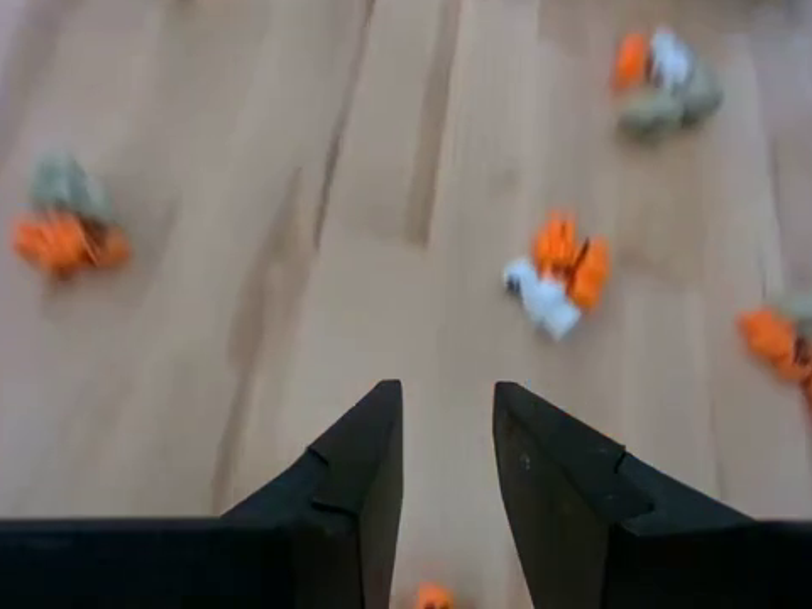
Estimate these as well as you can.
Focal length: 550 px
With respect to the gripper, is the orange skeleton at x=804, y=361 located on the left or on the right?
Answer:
Right, judging by the image.
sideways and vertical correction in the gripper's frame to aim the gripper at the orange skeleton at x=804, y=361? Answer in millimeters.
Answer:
It's 166 mm to the right and 47 mm down.
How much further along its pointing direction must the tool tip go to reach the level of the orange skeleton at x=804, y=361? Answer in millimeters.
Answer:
It's 120 mm.
